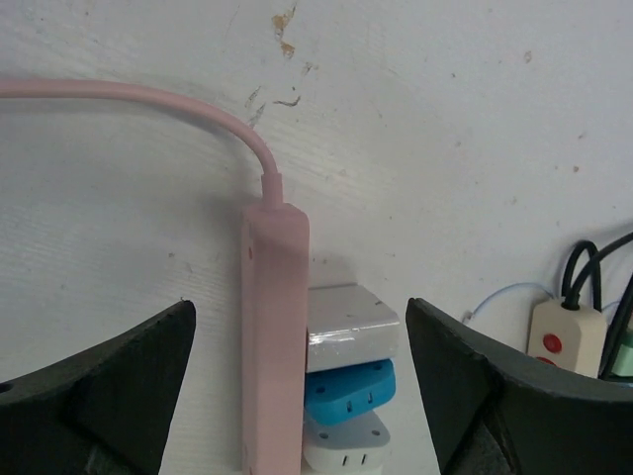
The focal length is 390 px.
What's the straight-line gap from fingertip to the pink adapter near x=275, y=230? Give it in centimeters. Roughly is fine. 5
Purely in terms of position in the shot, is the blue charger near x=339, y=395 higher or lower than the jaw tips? lower
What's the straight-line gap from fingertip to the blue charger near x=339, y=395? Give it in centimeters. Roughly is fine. 9
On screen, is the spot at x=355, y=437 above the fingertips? no
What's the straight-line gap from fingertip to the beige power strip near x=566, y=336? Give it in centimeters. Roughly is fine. 27
